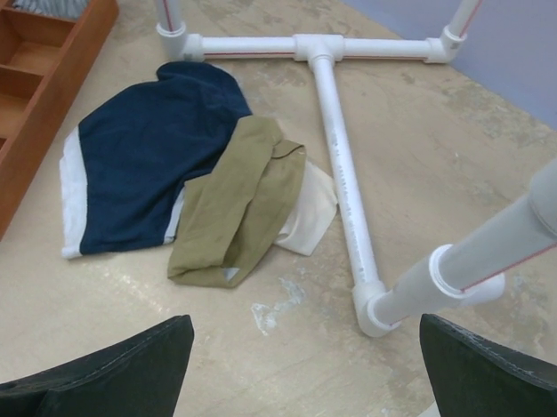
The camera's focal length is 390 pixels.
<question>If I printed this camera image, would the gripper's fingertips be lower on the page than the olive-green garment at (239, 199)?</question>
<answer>yep</answer>
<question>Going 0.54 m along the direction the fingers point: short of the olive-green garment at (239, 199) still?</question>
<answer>nope</answer>
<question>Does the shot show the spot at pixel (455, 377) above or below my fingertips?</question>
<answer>below</answer>
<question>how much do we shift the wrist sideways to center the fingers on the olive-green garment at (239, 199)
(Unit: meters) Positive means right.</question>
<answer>-0.067</answer>
